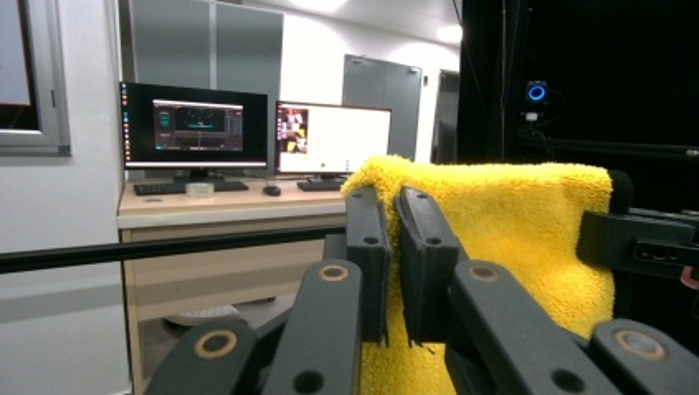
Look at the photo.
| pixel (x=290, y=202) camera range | 143 cm |
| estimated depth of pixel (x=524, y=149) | 148 cm |
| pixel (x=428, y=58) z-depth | 548 cm |
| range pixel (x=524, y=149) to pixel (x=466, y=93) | 35 cm |
